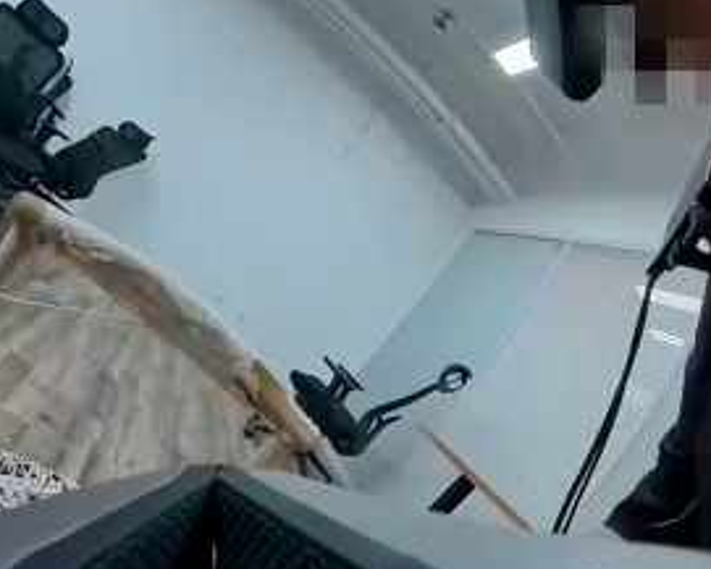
1. How far is the spot at (198, 247) away from the spot at (536, 491) (m)?
2.87 m.
2. Find the depth of the spot at (38, 9). Report lengths in m.
1.33 m.
3. nearer the camera? the spot at (14, 85) or the spot at (198, 247)
The spot at (14, 85).
